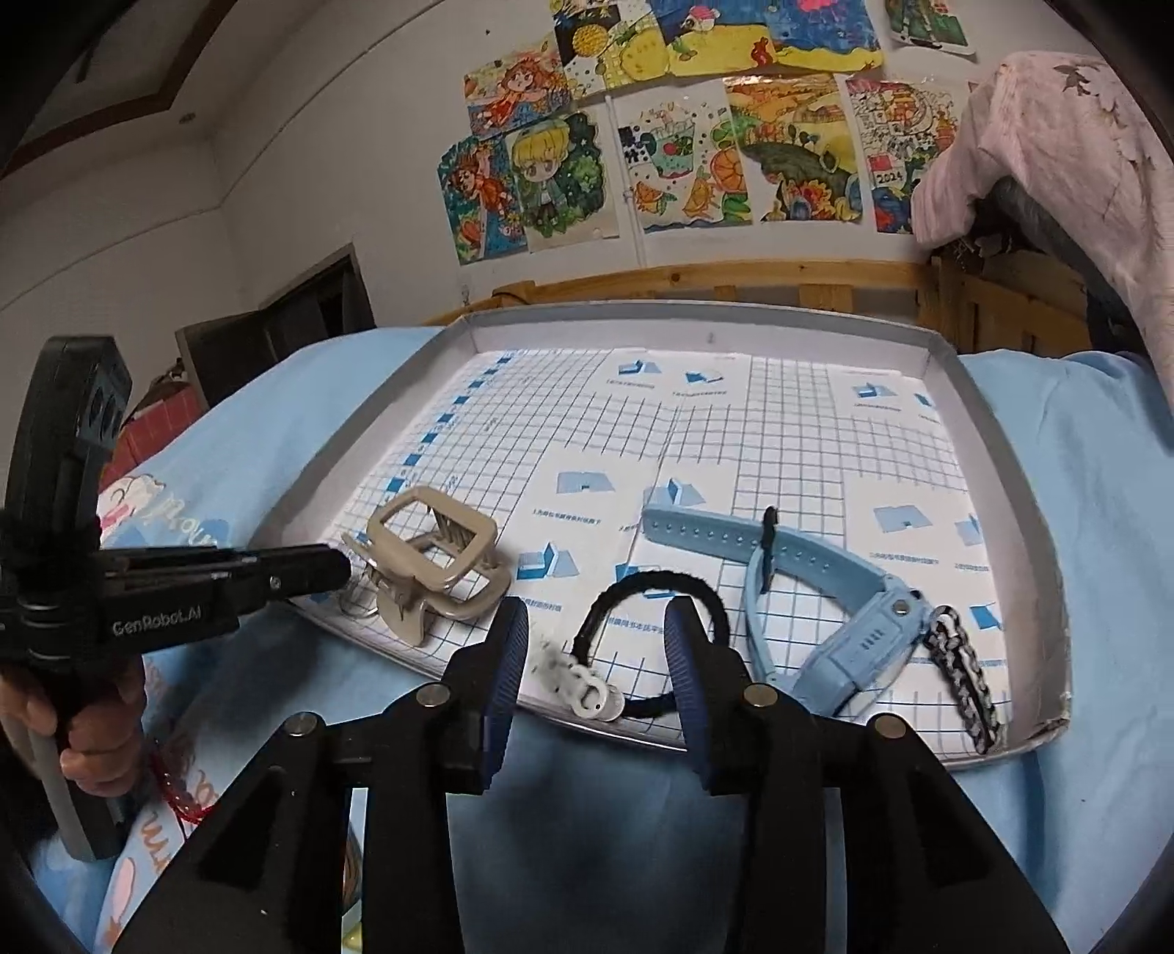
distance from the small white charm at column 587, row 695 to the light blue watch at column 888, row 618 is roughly 85 mm
